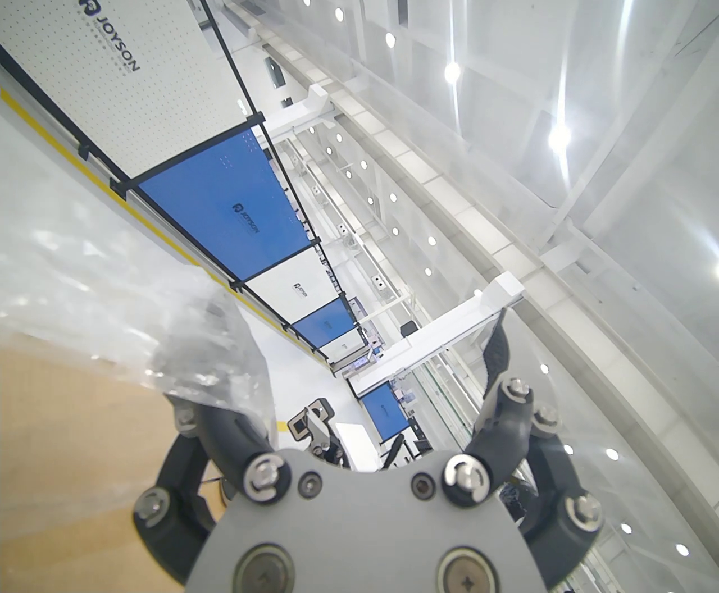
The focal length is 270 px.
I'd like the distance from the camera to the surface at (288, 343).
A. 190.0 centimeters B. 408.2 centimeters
B. 408.2 centimeters
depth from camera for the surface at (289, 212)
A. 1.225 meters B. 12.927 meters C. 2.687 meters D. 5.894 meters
C. 2.687 meters
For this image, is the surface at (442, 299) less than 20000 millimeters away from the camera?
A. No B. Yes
B. Yes
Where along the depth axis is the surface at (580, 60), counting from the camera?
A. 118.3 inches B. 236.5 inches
A. 118.3 inches
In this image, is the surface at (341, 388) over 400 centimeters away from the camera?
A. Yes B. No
A. Yes
